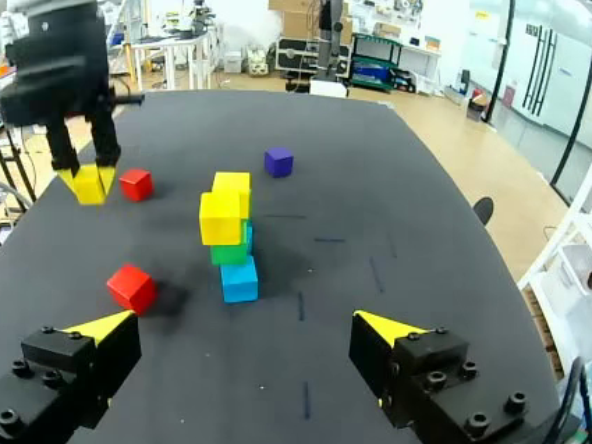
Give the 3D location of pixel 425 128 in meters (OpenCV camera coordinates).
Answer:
(1.447, -0.995, 2.901)

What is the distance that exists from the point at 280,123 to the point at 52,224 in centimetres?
44.3

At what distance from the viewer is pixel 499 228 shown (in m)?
1.73

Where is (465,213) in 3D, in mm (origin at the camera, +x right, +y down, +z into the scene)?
(268, -11, 407)

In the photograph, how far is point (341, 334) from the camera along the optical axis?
0.24m

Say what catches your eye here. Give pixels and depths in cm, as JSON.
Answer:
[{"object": "purple cube", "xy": [277, 162], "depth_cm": 39.8}, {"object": "red cube", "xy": [131, 287], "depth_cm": 21.3}]

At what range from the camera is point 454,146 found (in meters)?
2.67

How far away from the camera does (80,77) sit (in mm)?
143

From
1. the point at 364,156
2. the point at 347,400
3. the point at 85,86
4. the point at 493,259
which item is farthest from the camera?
the point at 364,156

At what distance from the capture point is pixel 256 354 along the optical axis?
0.726 ft

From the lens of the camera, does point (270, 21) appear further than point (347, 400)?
Yes

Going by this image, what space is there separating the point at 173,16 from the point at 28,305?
90.31 inches

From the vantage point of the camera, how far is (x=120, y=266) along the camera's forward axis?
260 mm

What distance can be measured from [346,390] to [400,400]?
16.3 centimetres

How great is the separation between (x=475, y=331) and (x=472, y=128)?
4.01 meters

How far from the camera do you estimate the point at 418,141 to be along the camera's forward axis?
58.4 centimetres

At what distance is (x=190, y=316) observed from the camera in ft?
0.78

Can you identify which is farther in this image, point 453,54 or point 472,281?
point 453,54
